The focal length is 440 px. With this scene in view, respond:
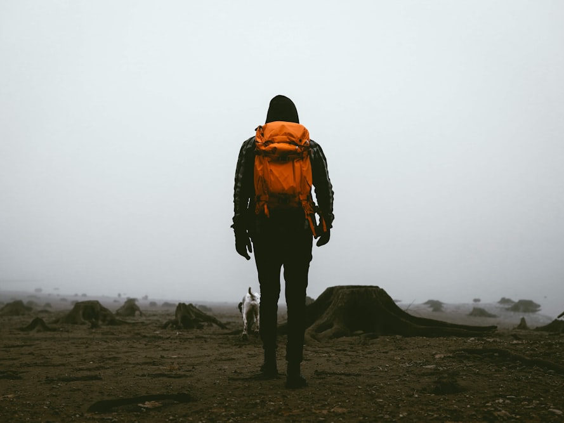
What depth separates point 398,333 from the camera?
9877 millimetres

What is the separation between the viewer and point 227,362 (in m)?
6.51

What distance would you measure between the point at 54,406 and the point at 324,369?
10.2 feet

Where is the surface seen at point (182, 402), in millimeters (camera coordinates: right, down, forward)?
(-900, 1724, 3956)

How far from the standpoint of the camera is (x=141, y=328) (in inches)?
578

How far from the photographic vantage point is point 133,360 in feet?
22.6

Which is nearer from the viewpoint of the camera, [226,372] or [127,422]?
[127,422]

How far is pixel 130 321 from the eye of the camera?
17.7 meters

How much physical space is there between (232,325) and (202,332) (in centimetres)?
374

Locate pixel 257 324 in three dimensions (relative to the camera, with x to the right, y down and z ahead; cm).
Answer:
(-58, 272, 1057)

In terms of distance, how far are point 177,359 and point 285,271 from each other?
318cm

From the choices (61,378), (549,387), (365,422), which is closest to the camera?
(365,422)

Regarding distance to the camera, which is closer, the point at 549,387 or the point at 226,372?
the point at 549,387

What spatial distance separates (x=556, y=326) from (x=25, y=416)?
47.7 ft

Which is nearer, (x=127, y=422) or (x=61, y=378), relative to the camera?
(x=127, y=422)

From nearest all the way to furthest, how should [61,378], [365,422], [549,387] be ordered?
[365,422], [549,387], [61,378]

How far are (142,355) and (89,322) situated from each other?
31.5ft

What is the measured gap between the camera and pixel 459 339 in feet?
27.7

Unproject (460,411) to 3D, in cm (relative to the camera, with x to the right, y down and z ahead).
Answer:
(139, 156, 344)

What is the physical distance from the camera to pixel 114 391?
446cm

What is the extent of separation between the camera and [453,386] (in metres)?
4.14

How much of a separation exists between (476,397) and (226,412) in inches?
84.6

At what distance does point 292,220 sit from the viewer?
461 cm
